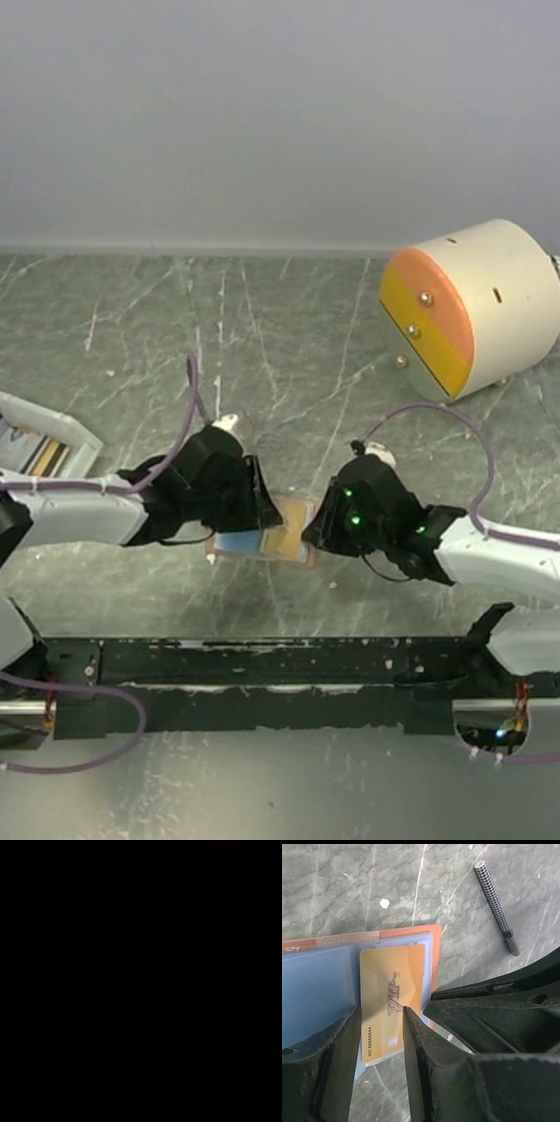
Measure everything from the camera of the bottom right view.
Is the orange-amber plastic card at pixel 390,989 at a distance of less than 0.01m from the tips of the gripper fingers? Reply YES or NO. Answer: NO
